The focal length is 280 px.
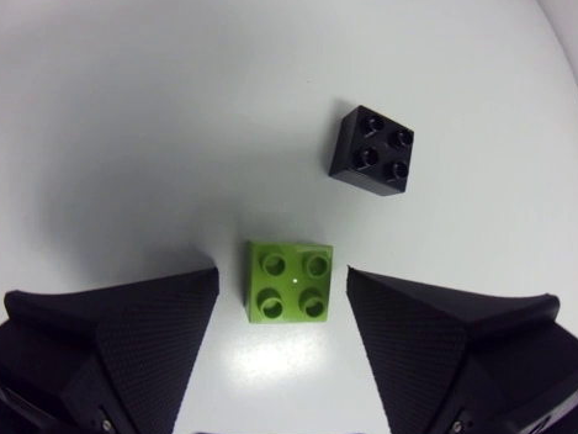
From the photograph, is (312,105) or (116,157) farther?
(312,105)

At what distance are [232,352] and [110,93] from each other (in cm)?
13.3

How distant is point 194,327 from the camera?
3.80 inches

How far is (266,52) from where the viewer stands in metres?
0.121

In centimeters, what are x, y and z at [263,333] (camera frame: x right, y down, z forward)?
(-1.2, 5.3, 12.0)

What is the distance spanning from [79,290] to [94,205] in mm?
40

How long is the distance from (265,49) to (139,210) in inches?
3.78

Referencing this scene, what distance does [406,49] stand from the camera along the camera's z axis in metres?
0.142

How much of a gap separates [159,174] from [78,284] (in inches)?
2.56

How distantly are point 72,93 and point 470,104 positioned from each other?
0.242 meters

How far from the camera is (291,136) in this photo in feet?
0.405

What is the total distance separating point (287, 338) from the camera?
0.122 meters

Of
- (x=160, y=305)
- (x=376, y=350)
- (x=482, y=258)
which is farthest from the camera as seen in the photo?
(x=482, y=258)

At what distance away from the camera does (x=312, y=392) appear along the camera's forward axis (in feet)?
0.410

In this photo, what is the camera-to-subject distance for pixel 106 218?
0.103 m

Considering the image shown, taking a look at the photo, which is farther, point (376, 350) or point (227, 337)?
point (227, 337)

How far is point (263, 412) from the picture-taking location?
0.390 ft

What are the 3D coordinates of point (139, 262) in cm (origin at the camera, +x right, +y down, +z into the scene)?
(-6.3, 2.0, 10.7)

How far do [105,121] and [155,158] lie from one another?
3.3 centimetres

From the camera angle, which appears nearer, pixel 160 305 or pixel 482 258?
pixel 160 305

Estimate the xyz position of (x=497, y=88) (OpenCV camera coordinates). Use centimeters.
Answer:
(17.3, -10.4, 16.7)

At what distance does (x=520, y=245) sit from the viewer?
16.9cm

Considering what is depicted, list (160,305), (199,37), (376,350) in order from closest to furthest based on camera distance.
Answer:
1. (160,305)
2. (376,350)
3. (199,37)
